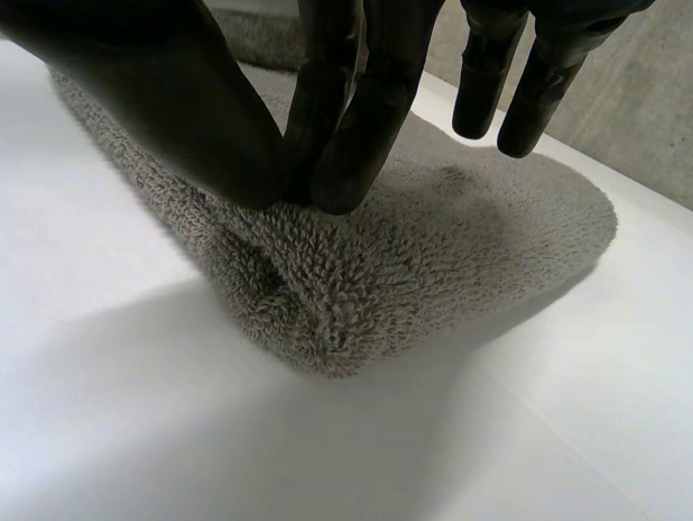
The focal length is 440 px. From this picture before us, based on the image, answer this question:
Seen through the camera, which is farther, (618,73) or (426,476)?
(618,73)

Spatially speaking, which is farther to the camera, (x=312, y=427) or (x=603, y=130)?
(x=603, y=130)

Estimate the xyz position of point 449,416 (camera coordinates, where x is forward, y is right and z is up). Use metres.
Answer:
(0.136, 0.031, -0.048)

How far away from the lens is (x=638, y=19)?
1.784 feet

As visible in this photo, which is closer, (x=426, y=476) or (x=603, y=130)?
(x=426, y=476)

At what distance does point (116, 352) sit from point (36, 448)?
0.029 meters

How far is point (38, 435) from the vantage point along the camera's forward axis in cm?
10.2

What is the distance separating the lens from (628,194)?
1.600 feet

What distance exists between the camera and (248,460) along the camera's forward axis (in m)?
0.109

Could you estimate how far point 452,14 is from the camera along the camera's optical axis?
0.710m

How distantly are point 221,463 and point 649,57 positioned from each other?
2.187ft

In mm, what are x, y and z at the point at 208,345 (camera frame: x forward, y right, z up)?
(130, -41, -25)

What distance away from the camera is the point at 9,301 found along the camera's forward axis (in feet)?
0.414

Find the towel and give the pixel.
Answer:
(434, 247)

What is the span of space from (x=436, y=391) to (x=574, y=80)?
616 mm

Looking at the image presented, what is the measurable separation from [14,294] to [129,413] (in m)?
0.055

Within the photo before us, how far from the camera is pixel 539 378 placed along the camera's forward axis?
0.162 meters

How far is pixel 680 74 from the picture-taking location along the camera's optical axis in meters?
0.526
